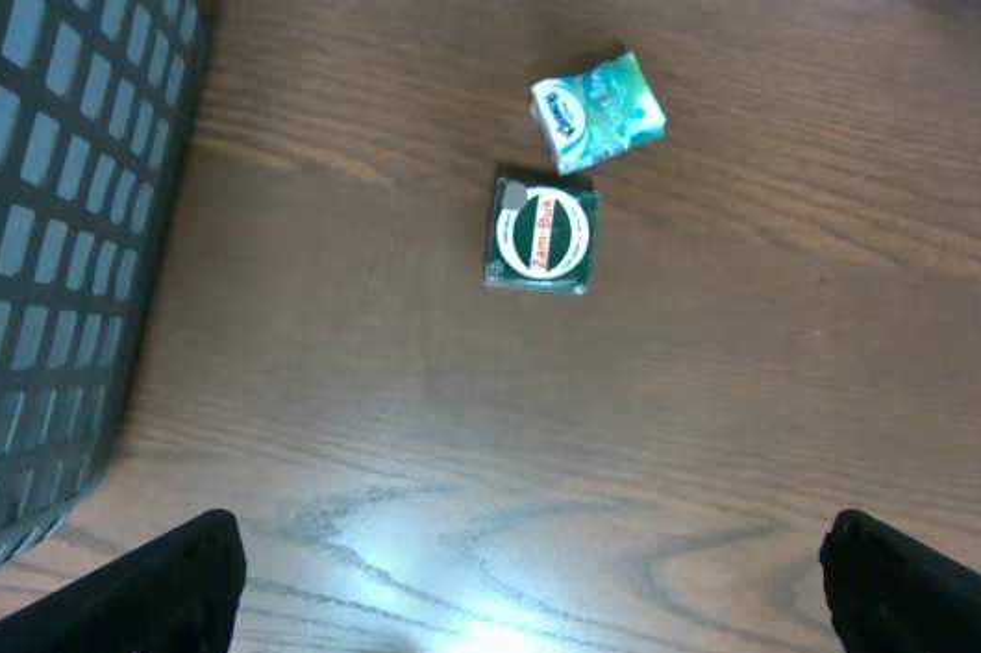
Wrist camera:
Planning a pinch grasp on the small green box: how wide is it?
=> roughly 6.1 centimeters
Looking at the picture, what's the actual width of the teal packet seen at [600, 117]?
=> roughly 7.0 centimeters
